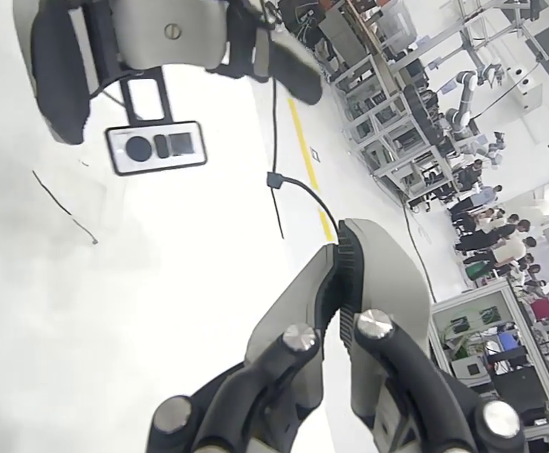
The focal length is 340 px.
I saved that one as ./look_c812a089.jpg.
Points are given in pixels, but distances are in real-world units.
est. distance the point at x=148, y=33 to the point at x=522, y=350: 3.6m
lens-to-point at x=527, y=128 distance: 5.9m
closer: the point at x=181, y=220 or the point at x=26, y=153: the point at x=26, y=153
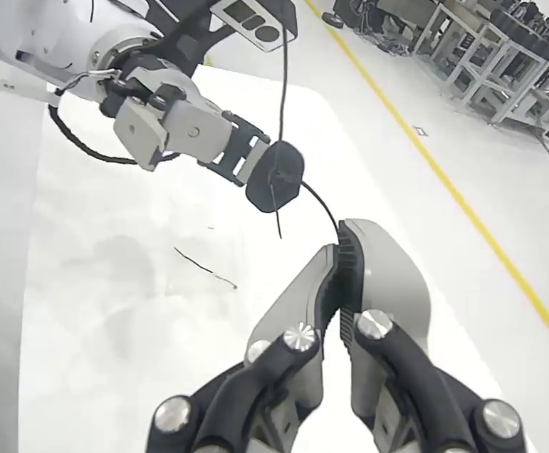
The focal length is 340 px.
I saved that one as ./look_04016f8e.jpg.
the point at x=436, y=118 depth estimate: 3.4m
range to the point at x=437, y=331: 0.5m
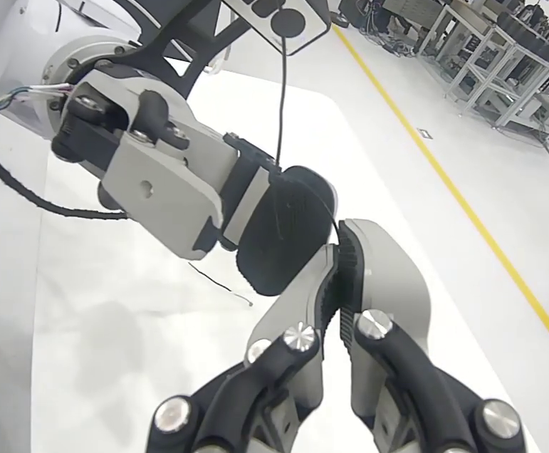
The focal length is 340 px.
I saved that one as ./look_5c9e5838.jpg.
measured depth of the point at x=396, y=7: 4.3m
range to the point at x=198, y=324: 0.4m
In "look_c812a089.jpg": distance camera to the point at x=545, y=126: 5.8m
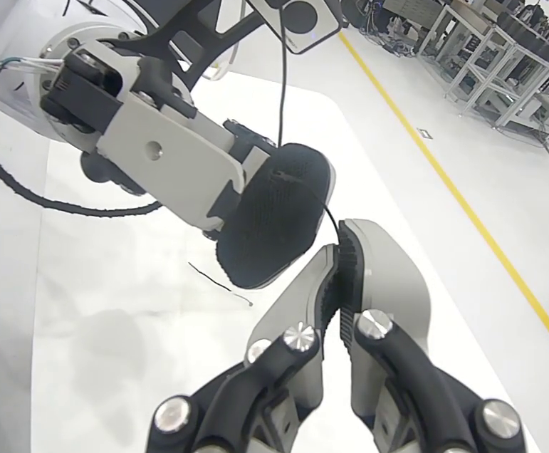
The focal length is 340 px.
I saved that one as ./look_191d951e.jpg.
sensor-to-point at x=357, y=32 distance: 4.3m
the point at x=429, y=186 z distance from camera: 2.3m
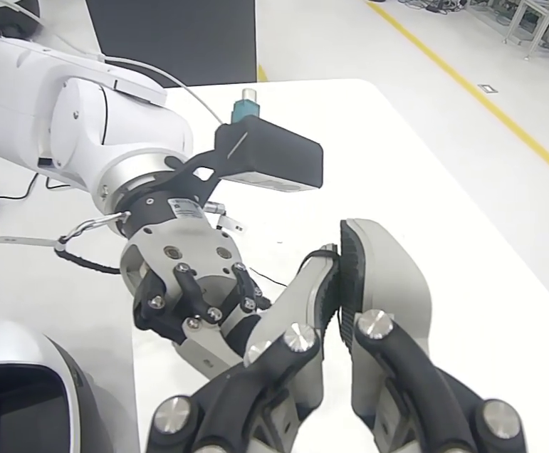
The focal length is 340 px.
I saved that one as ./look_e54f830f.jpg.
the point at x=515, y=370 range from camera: 0.4m
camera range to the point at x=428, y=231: 0.6m
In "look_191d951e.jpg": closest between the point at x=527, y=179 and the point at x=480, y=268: the point at x=480, y=268
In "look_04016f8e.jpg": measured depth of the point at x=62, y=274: 0.4m
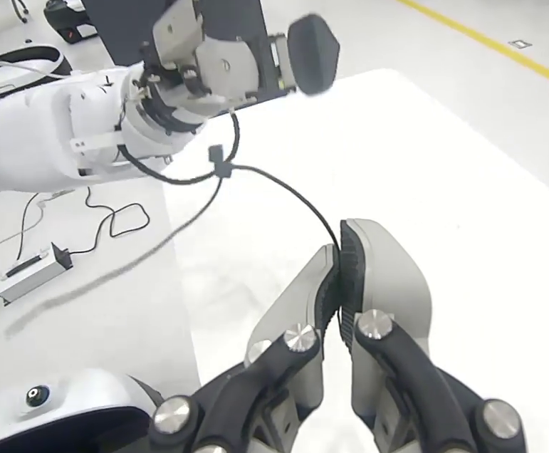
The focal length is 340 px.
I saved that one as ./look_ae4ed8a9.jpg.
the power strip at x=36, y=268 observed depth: 1.6m
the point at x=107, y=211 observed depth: 1.9m
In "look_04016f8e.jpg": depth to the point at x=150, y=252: 0.5m
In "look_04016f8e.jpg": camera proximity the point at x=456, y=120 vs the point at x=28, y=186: the point at x=28, y=186
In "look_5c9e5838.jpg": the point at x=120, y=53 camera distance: 0.2m
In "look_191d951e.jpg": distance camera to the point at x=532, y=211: 2.7m
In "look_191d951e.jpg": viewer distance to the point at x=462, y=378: 0.5m
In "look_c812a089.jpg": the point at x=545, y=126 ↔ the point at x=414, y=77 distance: 3.2m
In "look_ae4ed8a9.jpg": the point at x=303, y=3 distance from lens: 3.7m
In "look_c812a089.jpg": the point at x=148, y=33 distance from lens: 0.2m
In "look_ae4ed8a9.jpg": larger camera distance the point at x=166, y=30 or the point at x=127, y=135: the point at x=127, y=135
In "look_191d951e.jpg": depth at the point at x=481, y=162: 3.0m
